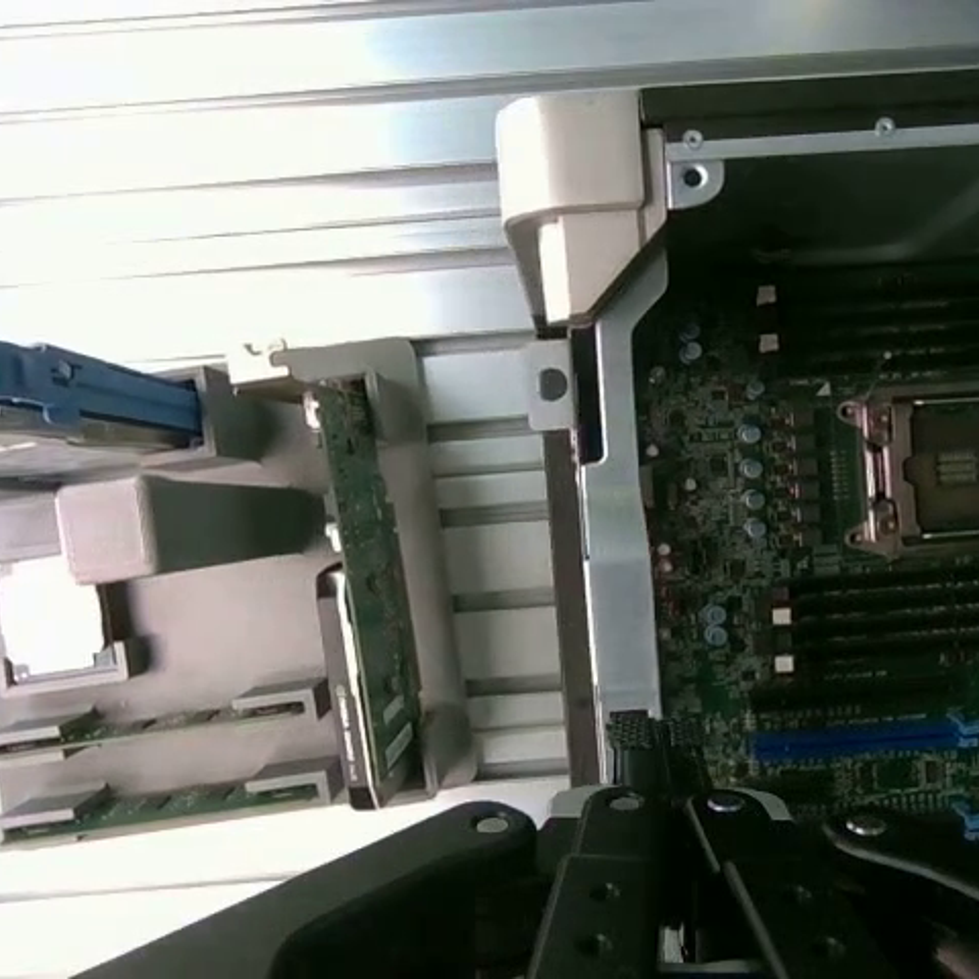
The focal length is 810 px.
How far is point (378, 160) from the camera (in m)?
0.37
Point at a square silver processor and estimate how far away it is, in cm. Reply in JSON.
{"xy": [957, 449], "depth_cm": 35.2}
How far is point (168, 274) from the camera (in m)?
0.37
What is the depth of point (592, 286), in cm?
20.7
